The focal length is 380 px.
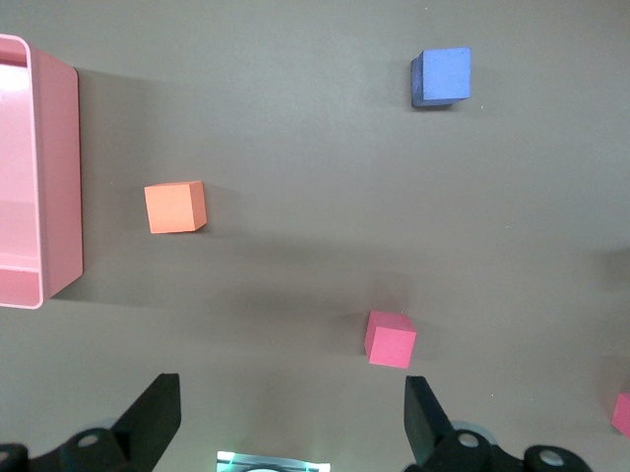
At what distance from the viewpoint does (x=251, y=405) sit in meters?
0.637

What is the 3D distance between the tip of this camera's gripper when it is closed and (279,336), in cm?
45.7

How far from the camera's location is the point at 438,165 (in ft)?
1.803

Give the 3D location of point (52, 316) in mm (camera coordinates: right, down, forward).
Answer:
(-420, 120, 598)

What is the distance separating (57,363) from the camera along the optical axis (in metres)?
0.617

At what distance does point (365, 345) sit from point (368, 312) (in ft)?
0.170

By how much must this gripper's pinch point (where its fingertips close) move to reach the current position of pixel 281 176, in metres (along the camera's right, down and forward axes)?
(-0.043, -0.154, 0.387)

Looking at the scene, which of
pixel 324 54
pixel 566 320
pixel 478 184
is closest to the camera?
pixel 324 54

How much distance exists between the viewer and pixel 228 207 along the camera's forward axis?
22.09 inches

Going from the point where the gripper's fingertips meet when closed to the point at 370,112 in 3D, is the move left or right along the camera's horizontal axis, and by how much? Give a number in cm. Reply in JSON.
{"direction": "right", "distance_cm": 8.4}

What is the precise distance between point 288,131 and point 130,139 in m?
0.225

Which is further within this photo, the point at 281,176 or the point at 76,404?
the point at 76,404

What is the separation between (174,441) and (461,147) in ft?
2.192

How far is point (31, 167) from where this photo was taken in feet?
1.777

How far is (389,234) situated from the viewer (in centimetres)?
57.2

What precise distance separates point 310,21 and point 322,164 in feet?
0.622

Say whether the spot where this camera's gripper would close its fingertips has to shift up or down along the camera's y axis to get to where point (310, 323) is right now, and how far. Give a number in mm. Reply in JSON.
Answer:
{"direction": "down", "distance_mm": 69}

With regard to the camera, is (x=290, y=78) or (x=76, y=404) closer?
(x=290, y=78)

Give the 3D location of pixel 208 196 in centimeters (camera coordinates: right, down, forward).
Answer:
(-16.1, -6.5, 55.7)

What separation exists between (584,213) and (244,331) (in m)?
0.550

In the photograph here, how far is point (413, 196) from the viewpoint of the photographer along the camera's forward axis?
559 mm

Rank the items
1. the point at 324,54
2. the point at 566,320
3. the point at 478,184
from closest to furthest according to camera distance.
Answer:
1. the point at 324,54
2. the point at 478,184
3. the point at 566,320

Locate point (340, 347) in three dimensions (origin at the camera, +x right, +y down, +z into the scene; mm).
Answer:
(35, 173, 614)

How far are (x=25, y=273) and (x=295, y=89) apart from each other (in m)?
0.486

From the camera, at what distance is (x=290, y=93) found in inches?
20.70

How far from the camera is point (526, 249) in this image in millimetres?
579
